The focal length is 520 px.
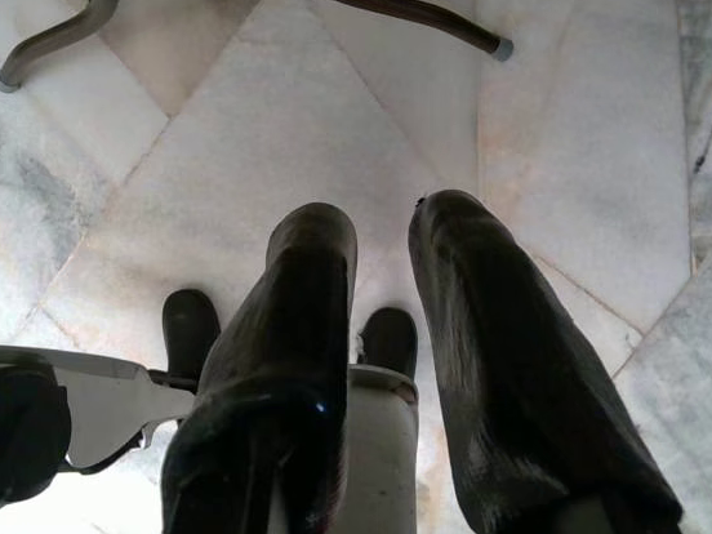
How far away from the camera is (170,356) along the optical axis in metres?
0.644

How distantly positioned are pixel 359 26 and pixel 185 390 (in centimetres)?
47.6

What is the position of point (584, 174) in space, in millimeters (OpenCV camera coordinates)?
(280, -113, 634)

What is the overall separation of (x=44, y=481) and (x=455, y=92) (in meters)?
0.567

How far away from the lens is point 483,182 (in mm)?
640

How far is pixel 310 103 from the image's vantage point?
652 mm

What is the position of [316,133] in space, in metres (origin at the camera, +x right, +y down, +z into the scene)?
(-0.050, -0.166, 0.651)

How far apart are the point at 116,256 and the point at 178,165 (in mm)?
140

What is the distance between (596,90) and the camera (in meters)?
0.634

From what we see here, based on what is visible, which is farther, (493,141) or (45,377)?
(493,141)

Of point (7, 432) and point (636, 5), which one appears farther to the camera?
point (636, 5)

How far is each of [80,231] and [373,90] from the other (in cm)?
41.3

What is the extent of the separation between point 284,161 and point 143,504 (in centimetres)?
48.0

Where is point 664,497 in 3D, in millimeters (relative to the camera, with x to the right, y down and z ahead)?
(44, 33, 73)

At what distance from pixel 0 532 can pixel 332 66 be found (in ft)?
2.459

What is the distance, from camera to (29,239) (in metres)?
0.681

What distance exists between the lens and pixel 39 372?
35.7 cm

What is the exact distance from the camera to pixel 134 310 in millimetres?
671

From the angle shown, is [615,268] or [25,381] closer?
[25,381]

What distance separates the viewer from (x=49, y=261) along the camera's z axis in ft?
2.228

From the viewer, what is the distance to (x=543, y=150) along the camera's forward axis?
63.6cm
